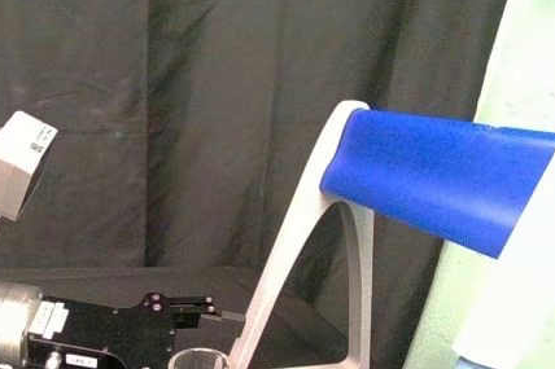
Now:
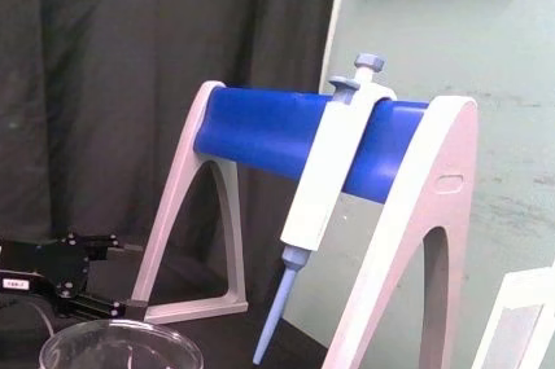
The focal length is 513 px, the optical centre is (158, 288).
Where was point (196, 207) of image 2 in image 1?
[311, 238]
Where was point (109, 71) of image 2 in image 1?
[221, 82]
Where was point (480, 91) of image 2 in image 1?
out of view
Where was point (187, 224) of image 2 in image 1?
[299, 257]
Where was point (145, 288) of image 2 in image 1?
[246, 351]
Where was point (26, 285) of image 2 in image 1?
[94, 363]
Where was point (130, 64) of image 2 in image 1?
[246, 73]
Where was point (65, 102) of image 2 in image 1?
[169, 117]
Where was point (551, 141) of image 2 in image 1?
out of view
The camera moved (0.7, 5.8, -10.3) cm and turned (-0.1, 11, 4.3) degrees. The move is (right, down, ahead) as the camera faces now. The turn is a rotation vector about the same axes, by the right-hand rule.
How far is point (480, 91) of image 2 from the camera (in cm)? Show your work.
Same point in image 1: out of view, so can't triangulate
Estimated depth ≈ 69.5 cm
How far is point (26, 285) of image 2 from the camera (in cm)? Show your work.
Same point in image 1: (94, 363)
Lens distortion: small
With the camera's turn undone = (94, 363) rotated by (0.1, -11, -4.3) degrees = (-3, 374)
Disparity in y = 374 - 285 = 89 px
Pixels from centre = 374 - 288 = 86 px
Depth = (focal length × move down - pixels from centre × move ahead) / disparity = (513 × 5.8 - 86 × (-10.3)) / 89 = (2975.4 - (-885.8)) / 89 = 3861.2 / 89 = 43.4 cm
